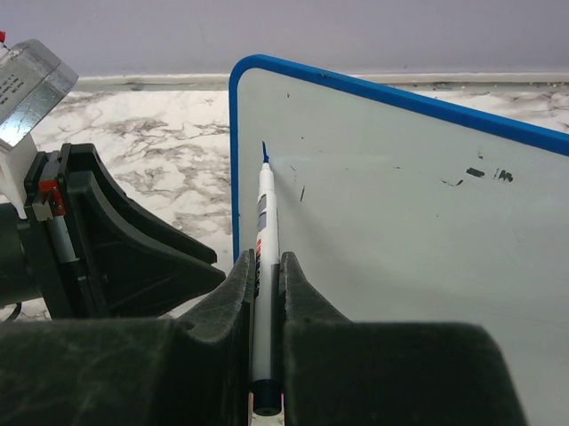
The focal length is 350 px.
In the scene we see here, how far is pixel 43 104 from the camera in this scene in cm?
14.1

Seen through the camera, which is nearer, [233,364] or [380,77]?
[233,364]

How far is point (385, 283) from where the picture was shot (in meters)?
0.19

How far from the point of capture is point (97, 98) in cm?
54.7

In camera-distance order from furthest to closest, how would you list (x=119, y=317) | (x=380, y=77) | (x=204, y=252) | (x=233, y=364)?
(x=380, y=77) > (x=204, y=252) > (x=119, y=317) > (x=233, y=364)

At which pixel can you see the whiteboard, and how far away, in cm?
(400, 231), 16.7 cm

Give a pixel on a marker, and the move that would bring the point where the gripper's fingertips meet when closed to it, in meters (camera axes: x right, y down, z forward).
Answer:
(265,200), offset (-0.005, -0.027, 0.019)

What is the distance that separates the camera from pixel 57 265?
0.560 ft

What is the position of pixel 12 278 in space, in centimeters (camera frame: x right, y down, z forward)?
(-13.8, 3.2, 17.3)

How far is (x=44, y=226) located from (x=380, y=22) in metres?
0.42

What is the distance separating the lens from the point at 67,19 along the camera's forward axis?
508 mm

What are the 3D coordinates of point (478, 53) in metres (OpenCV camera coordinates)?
(0.241, -0.205, 0.434)

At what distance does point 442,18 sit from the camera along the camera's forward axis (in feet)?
1.33

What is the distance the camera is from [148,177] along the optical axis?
43.3 cm

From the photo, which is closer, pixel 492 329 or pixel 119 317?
pixel 492 329

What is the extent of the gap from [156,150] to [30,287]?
30.8 centimetres

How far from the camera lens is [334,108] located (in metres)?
0.16

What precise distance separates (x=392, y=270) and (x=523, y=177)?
7.7 centimetres

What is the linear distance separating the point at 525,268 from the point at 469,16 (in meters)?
0.38
